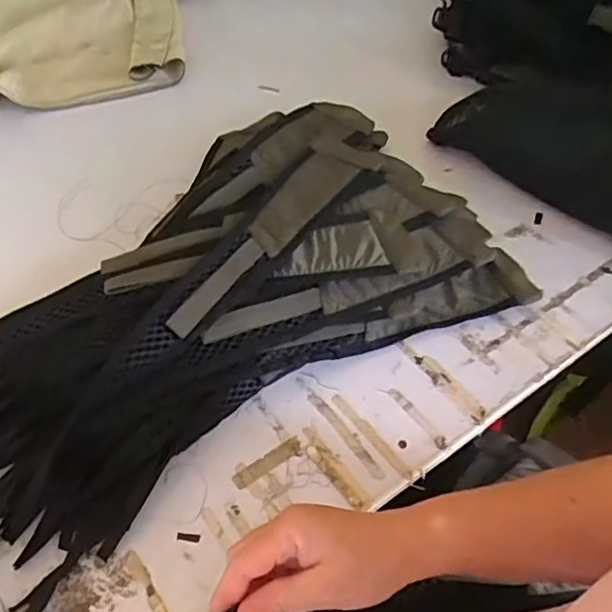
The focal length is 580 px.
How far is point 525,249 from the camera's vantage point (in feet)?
2.255

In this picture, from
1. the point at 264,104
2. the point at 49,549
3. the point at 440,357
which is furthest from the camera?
the point at 264,104

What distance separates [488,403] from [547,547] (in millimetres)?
206

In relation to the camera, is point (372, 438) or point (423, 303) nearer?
point (372, 438)

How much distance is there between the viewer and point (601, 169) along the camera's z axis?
734 millimetres

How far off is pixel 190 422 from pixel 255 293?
132 millimetres

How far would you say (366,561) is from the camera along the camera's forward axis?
328mm

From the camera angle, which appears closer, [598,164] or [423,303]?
[423,303]

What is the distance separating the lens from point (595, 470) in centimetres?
37.9

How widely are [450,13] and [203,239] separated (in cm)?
53.2

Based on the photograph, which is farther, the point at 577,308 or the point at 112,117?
the point at 112,117

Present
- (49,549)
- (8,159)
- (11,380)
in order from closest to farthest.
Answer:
(49,549)
(11,380)
(8,159)

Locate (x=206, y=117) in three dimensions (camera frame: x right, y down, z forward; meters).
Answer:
(-0.130, -0.239, 0.770)

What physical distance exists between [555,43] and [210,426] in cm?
67.7

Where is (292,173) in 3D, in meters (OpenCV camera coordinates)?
(-0.015, -0.137, 0.629)

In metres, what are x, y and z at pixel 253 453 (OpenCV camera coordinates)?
(-0.047, 0.132, 0.508)

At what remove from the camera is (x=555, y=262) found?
0.694m

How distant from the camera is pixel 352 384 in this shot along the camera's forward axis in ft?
1.813

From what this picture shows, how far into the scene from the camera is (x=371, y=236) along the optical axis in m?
0.593

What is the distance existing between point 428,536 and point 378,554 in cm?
3.4

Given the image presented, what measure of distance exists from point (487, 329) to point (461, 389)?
0.258 ft

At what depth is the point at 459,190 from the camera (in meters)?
0.682

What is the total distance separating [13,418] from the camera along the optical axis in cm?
47.9
